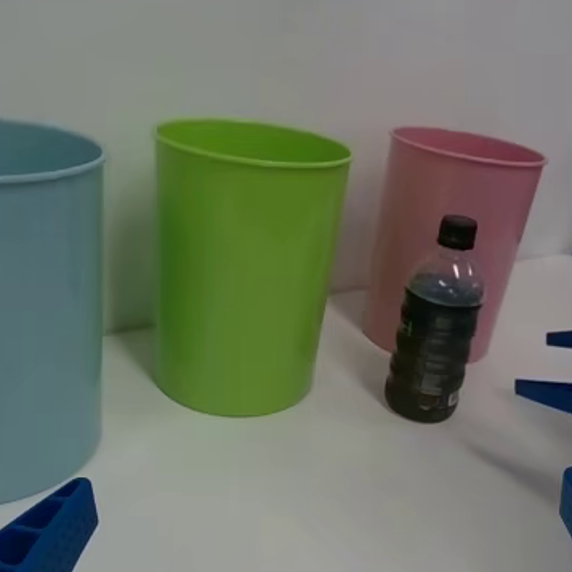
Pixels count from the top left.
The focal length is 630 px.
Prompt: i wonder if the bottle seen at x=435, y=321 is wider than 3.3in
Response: No

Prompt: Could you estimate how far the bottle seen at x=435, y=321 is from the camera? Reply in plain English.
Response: The bottle seen at x=435, y=321 is at a depth of 49.4cm.

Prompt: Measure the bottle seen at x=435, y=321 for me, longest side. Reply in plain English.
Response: Taking its longest dimension, the bottle seen at x=435, y=321 measures about 17.7cm.

